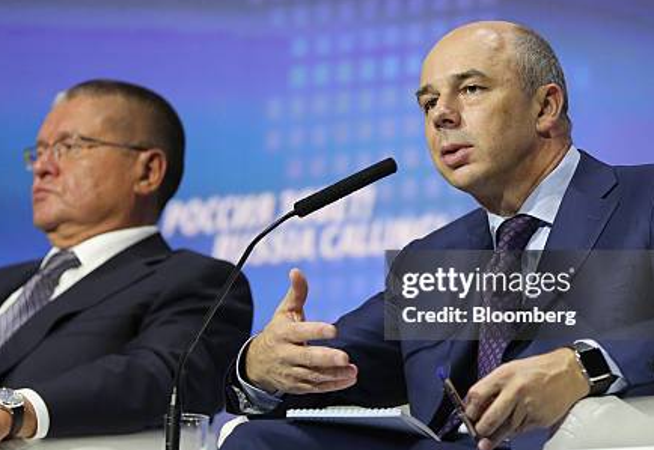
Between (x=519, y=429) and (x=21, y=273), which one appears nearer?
(x=519, y=429)

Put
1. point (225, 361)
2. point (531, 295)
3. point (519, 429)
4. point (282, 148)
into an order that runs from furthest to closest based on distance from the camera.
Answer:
point (282, 148)
point (225, 361)
point (531, 295)
point (519, 429)

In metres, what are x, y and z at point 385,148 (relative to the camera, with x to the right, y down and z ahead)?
(0.16, -0.21, 8.84)

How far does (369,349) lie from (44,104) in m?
3.57

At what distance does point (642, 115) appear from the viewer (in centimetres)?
837

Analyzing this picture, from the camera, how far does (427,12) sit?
888 centimetres

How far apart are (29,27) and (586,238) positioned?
421cm

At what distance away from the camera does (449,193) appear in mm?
8706

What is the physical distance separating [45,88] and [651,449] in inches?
218

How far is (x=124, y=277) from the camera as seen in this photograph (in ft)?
26.8

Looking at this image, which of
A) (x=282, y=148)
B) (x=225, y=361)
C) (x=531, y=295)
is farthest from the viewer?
(x=282, y=148)

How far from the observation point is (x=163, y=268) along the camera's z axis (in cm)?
818

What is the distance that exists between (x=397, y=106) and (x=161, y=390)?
1921 millimetres

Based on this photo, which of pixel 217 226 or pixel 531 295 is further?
pixel 217 226

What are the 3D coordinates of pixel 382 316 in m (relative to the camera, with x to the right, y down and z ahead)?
(0.11, 0.19, 6.58)

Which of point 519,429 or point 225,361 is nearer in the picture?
point 519,429

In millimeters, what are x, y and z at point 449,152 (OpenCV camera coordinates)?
(254, -150, 6606)

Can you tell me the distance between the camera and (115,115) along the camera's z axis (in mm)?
8860

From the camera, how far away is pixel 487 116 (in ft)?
21.5

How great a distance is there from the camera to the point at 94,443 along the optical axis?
6.92 meters

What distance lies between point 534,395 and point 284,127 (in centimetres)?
409

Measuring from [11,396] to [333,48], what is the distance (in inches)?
96.2

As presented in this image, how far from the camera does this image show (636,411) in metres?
5.28
